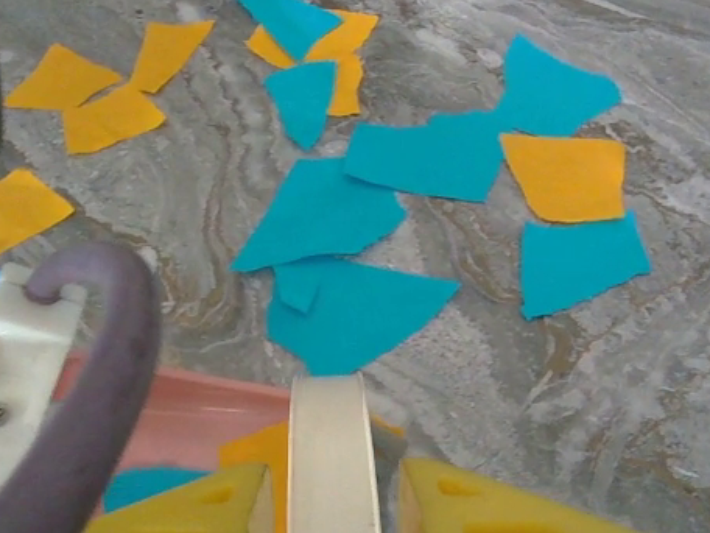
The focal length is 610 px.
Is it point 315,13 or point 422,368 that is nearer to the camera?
point 422,368

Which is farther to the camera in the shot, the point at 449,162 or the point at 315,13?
the point at 315,13

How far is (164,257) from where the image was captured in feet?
0.954

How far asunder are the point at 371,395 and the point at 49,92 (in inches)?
9.99

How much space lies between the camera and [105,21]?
14.67 inches

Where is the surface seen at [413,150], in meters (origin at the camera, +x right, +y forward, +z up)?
(0.031, 0.328, 0.062)

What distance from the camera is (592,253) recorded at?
0.984 feet

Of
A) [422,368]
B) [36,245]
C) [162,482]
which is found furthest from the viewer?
[36,245]

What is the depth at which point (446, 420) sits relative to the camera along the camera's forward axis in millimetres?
258

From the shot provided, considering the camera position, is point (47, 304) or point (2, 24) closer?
point (47, 304)

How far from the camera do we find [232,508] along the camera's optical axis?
0.237ft

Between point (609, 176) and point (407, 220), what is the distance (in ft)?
0.364

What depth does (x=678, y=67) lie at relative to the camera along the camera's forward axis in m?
0.366

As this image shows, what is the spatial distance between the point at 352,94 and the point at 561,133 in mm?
118

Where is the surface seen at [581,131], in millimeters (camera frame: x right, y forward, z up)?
(125, 339, 74)

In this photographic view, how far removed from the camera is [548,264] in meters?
0.295

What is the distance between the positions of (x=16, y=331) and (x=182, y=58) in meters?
0.268

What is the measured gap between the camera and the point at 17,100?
338 mm

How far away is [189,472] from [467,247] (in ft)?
0.536

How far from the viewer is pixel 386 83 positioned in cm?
35.3

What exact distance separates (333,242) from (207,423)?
0.102 metres

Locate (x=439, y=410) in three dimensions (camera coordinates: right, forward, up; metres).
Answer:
(0.036, 0.260, -0.061)

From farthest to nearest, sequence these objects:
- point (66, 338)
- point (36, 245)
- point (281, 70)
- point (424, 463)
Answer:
point (281, 70) → point (36, 245) → point (66, 338) → point (424, 463)
